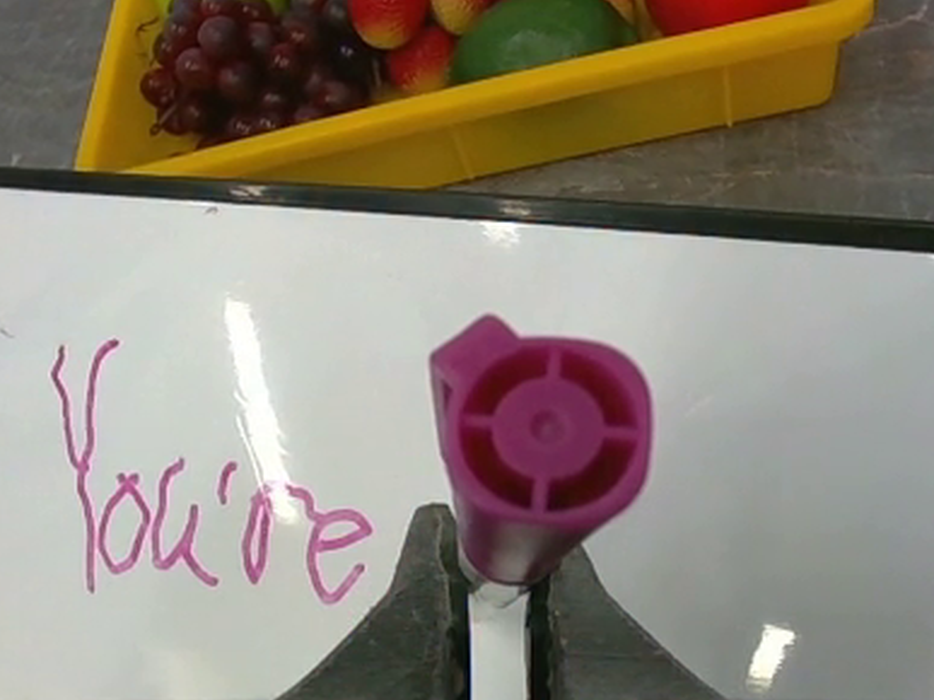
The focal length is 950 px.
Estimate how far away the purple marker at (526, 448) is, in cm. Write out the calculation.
Actual size ~ 1.4 cm
Endpoints: (442, 457), (651, 437)
Size in pixels = sqrt((651 - 442)**2 + (457 - 437)**2) = 210 px
Depth = focal length * actual size / size in pixels = 950 * 1.4 / 210 = 6.3 cm
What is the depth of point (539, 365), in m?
0.06
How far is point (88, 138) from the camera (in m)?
0.46
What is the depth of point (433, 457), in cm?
21.5
